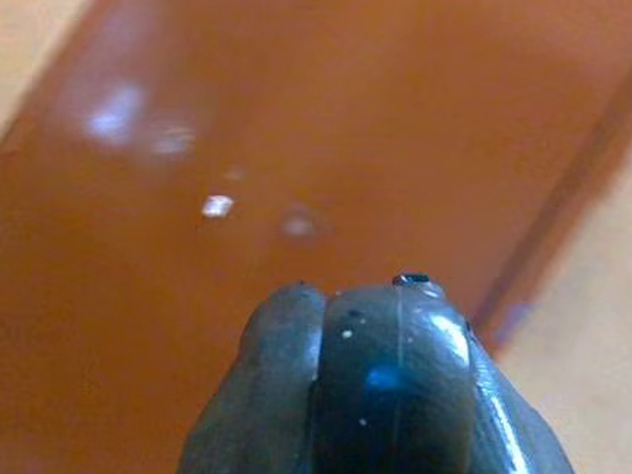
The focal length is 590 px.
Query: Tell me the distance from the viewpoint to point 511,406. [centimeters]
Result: ~7.0 cm.
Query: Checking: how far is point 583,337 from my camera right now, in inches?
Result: ~24.3 in.
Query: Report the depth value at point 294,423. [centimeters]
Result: ~6.3 cm.
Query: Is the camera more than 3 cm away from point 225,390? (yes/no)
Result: Yes.
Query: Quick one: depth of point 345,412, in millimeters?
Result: ~59 mm.
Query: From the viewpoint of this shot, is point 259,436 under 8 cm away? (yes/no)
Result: Yes.
